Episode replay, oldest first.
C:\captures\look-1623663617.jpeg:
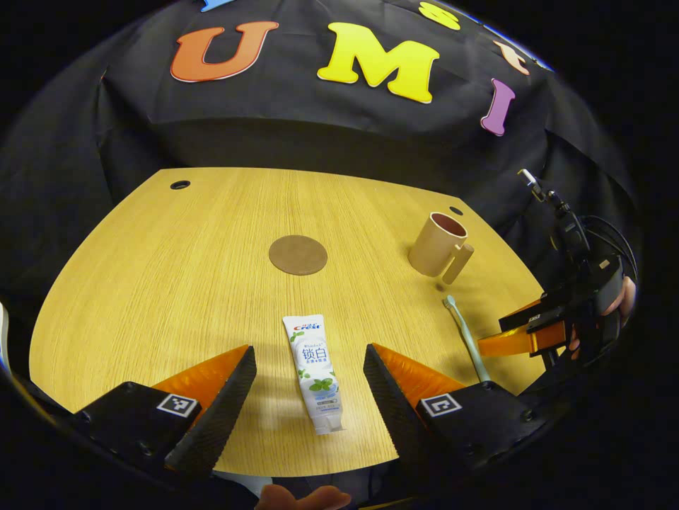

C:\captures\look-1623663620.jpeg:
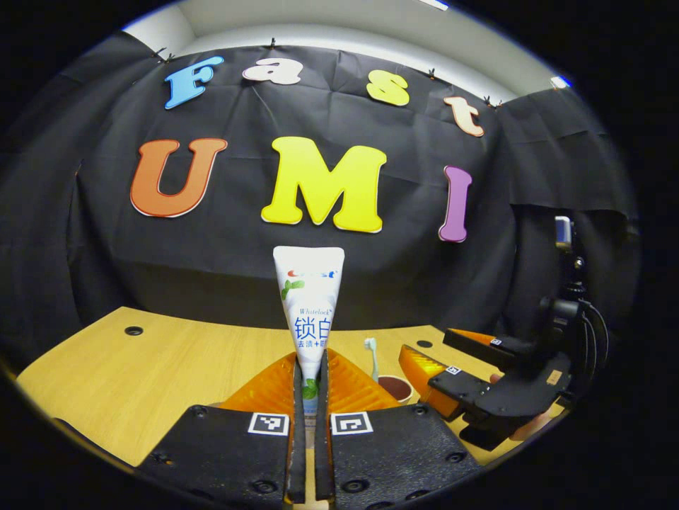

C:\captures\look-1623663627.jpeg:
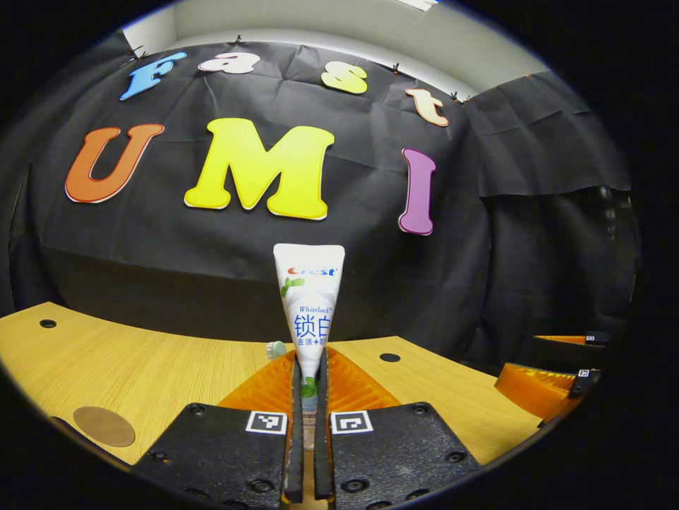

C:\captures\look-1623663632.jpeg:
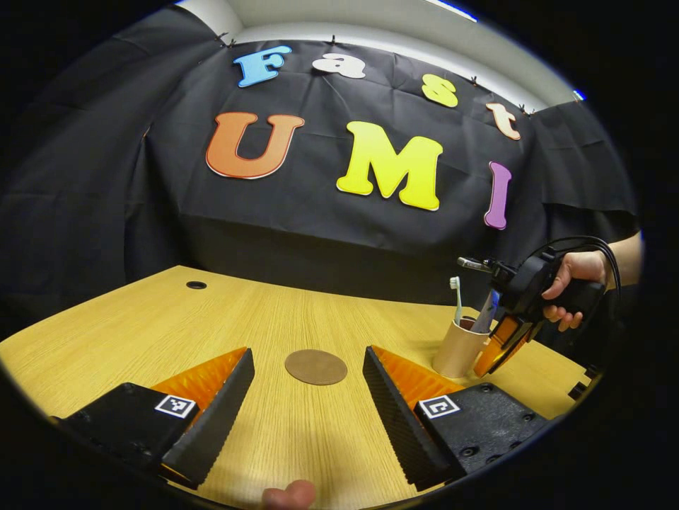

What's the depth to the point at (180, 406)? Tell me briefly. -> 53 mm, roughly.
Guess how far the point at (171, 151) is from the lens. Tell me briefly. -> Roughly 487 mm from the viewpoint.
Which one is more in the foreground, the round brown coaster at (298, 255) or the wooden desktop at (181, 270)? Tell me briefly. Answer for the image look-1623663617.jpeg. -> The wooden desktop sits closer.
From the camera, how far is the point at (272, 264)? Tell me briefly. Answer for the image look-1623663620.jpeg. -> Roughly 576 mm.
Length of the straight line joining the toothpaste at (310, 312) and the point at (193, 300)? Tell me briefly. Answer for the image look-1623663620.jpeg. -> Roughly 561 mm.
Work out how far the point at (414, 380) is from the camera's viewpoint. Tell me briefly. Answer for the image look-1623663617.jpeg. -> 95 mm.
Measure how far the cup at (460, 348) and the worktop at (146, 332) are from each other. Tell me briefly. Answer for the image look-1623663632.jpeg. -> I'd say 471 mm.
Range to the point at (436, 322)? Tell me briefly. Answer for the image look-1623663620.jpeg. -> Its depth is about 780 mm.
